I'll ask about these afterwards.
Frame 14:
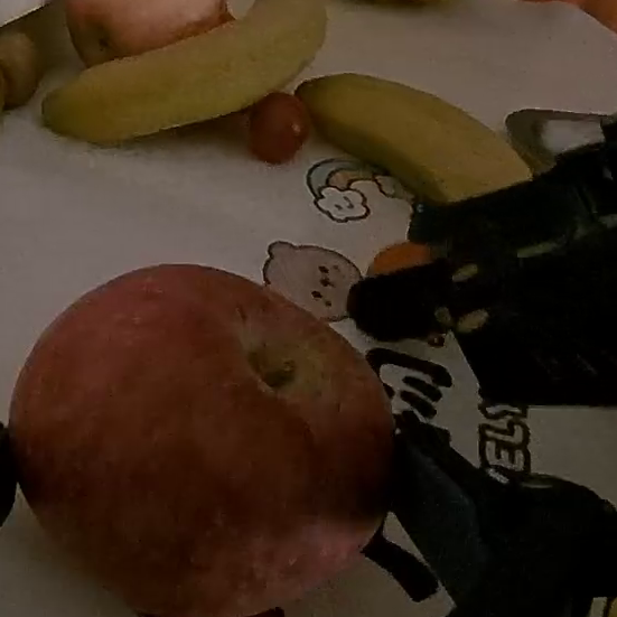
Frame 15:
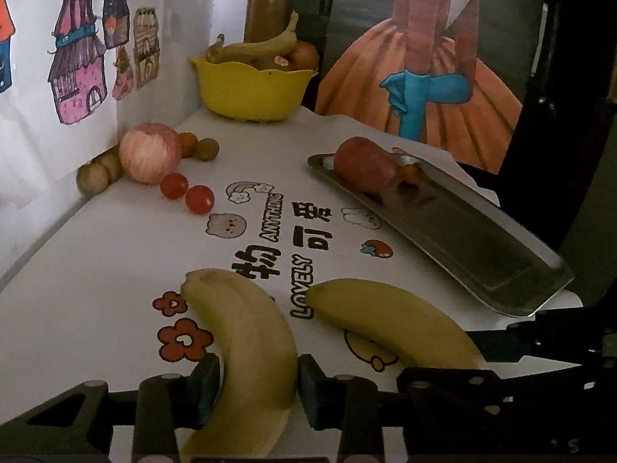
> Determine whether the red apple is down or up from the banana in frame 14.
down
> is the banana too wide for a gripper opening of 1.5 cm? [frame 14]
yes
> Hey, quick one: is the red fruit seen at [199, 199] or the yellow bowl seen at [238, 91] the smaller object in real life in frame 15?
the red fruit
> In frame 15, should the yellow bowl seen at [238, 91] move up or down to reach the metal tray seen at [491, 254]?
down
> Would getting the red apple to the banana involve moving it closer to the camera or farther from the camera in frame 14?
farther
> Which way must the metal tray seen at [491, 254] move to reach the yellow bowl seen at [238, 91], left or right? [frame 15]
left
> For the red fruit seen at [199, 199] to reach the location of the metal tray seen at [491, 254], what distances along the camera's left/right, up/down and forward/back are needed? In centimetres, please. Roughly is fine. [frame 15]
right: 29 cm, then down: 4 cm, then forward: 2 cm
